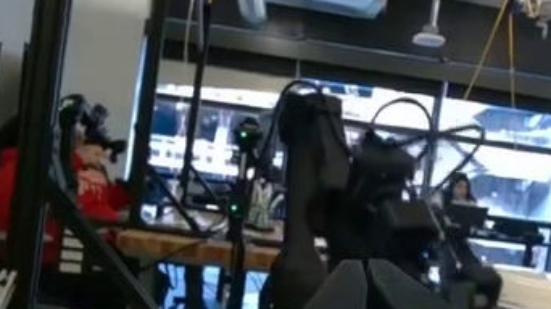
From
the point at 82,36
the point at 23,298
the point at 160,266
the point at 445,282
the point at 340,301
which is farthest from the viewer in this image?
the point at 82,36

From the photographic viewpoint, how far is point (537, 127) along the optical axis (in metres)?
4.575

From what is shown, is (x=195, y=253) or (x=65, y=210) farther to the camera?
(x=195, y=253)

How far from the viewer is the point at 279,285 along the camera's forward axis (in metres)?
0.698

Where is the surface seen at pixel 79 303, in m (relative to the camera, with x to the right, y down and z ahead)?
(-0.637, 0.491, 1.741)

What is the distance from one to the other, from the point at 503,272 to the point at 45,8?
628 mm

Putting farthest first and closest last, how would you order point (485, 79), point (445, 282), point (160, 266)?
point (485, 79) → point (160, 266) → point (445, 282)

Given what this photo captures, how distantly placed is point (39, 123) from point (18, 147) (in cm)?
4.2

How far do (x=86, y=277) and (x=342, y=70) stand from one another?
3.342 metres

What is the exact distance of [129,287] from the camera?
70.1cm

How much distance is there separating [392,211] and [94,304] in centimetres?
152.7

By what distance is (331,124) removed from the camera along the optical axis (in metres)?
0.663

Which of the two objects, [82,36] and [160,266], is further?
[82,36]

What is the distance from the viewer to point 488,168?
15.036 ft

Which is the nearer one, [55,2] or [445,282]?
[445,282]

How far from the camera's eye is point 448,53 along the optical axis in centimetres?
457.6

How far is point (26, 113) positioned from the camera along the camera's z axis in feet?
2.288

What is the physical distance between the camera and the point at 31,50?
0.699 m

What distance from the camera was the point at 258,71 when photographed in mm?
4668

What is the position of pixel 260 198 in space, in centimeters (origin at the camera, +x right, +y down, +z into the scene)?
(-5.3, 16.9, 198.2)

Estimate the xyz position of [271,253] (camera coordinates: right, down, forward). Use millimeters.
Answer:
(-10, 311, 1631)

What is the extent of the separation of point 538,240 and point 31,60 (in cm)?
448.4

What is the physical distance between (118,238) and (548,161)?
4125mm
